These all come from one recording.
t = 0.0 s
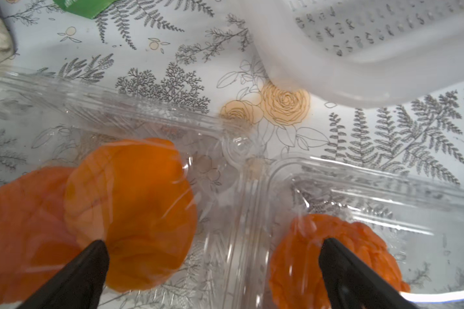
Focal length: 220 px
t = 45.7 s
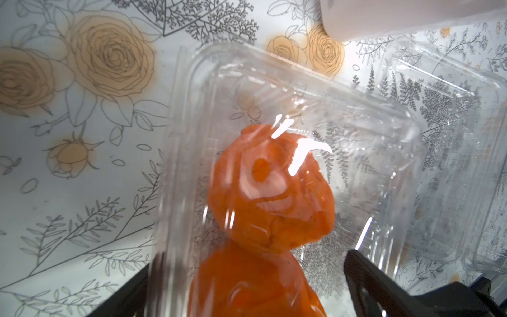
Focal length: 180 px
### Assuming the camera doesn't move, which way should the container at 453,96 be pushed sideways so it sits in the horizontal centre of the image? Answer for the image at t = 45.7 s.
left

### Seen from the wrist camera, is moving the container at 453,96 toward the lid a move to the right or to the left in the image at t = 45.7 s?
left

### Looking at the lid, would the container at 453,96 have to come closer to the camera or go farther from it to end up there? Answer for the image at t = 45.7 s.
closer

